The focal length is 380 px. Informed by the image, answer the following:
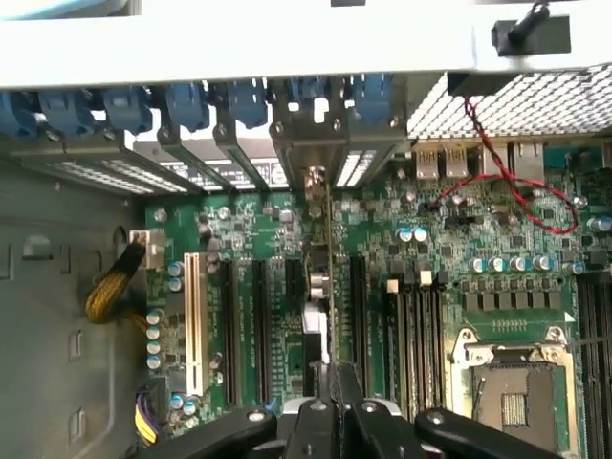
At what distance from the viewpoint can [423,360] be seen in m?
0.234

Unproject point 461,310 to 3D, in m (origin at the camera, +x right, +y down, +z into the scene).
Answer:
(0.099, 0.049, 0.238)

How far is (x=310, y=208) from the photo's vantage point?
9.55 inches

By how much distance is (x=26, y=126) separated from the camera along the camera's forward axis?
12.7cm

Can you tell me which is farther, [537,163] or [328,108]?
[537,163]

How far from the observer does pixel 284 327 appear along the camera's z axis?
0.241 meters

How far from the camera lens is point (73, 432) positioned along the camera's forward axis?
0.177 meters

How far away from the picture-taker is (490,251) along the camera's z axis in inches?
9.43

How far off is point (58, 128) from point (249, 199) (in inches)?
5.04

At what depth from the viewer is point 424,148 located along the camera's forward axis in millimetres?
221

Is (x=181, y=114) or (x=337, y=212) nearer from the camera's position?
(x=181, y=114)

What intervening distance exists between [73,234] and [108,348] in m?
0.069

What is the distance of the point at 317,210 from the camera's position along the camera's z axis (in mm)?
242

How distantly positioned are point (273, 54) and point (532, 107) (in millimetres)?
128

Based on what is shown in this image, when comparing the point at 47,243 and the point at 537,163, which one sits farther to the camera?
the point at 537,163

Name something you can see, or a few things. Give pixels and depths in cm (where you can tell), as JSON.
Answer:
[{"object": "red wire", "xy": [516, 191]}, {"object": "CPU socket", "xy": [513, 392], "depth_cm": 23.4}, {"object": "gpu", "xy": [328, 286], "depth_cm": 17.7}]

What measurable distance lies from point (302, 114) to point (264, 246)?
123 mm

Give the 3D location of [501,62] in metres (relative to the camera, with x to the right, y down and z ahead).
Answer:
(0.049, -0.043, 0.093)
